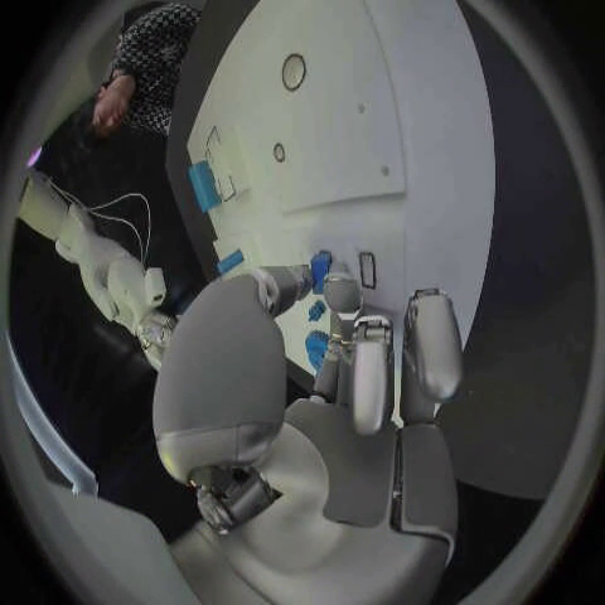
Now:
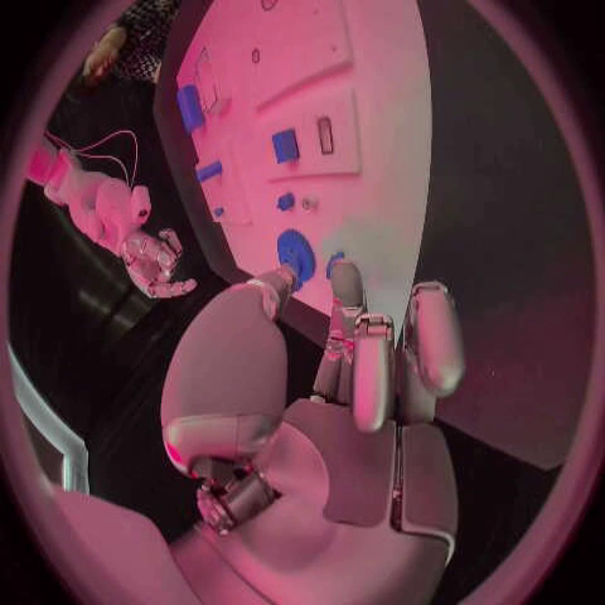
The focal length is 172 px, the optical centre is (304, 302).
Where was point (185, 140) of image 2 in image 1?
[202, 212]
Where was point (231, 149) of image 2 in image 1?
[253, 243]
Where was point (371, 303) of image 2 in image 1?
hidden
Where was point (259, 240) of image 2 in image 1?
[284, 328]
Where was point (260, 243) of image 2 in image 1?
[285, 331]
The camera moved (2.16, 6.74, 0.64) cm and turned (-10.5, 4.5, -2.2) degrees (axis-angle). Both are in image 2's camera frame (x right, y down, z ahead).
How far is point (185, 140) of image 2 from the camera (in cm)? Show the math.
Same point in image 1: (202, 212)
Lens distortion: too large to triangulate
Depth by eye ≈ 26.4 cm
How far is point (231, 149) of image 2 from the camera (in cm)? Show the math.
Same point in image 1: (253, 243)
Lens distortion: too large to triangulate
Depth by eye ≈ 19.2 cm
